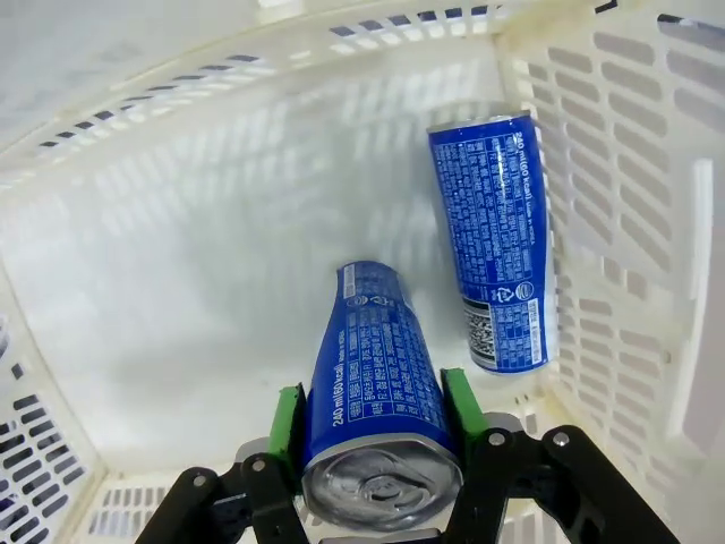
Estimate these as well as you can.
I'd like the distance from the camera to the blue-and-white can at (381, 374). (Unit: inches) 5.0 inches
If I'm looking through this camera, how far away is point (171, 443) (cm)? 27.2 centimeters
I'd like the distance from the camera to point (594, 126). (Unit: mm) 140 millimeters
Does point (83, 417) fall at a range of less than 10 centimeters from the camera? no
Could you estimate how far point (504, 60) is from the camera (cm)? 19.4 centimeters
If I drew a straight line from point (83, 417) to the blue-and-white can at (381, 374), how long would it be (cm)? 27.8 centimeters
